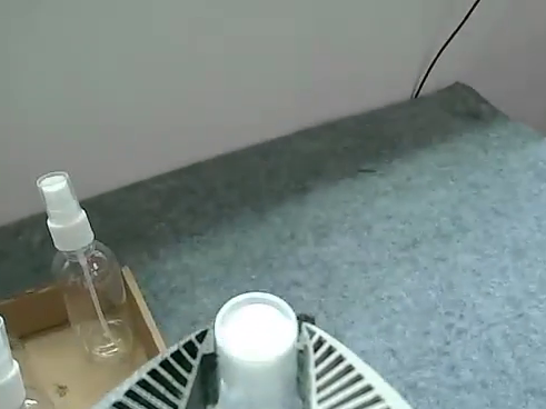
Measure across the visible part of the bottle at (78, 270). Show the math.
Actual size ~ 3.8 cm
Endpoints: (56, 278), (114, 258)
Size in pixels = sqrt((114 - 56)**2 + (278 - 258)**2) = 61 px
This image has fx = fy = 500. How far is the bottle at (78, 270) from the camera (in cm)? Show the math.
Depth = focal length * actual size / size in pixels = 500 * 3.8 / 61 = 31.1 cm
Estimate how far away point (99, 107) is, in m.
0.433
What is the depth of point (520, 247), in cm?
46.5
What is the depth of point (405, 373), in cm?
36.9
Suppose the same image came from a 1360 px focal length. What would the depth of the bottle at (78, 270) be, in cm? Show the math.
Depth = focal length * actual size / size in pixels = 1360 * 3.8 / 61 = 84.7 cm
